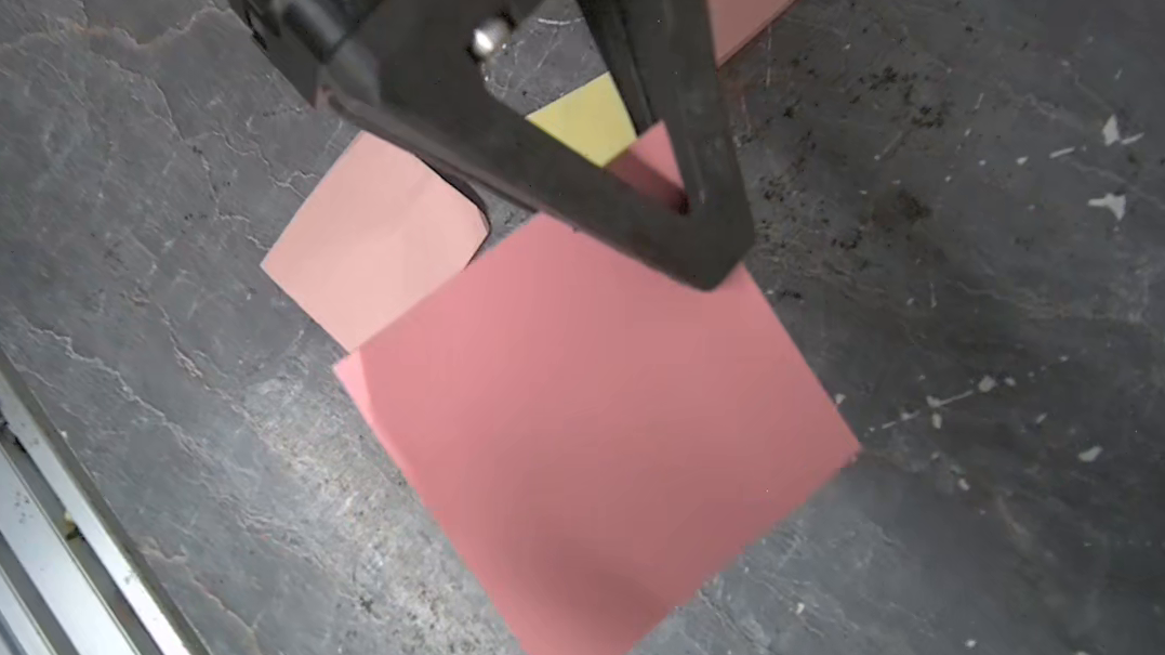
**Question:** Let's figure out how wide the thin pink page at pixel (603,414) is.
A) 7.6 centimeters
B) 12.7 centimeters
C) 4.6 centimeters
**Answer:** A)

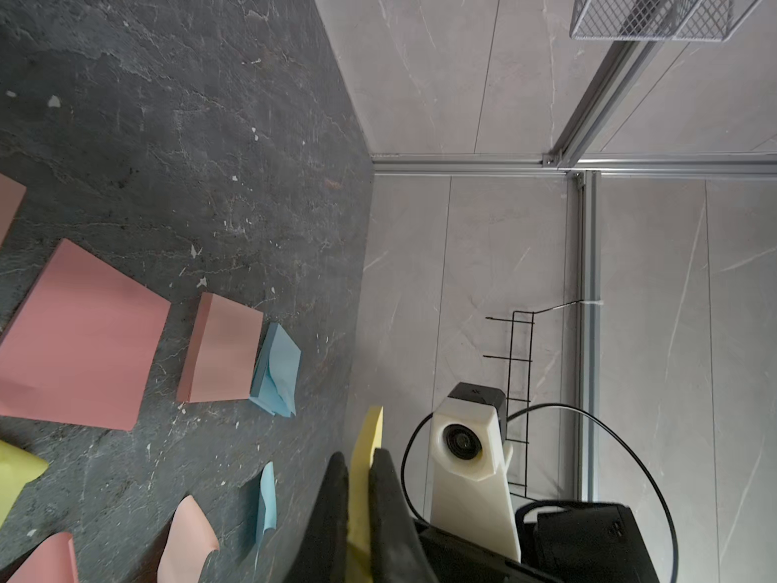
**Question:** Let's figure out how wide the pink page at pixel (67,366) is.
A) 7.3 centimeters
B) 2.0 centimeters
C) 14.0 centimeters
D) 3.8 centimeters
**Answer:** A)

